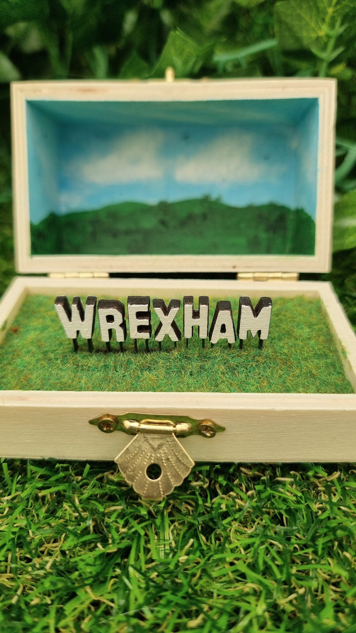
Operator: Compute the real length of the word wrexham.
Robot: approximately 5 cm
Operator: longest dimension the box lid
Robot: approximately 10 cm
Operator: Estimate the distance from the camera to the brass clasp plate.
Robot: approximately 11 cm
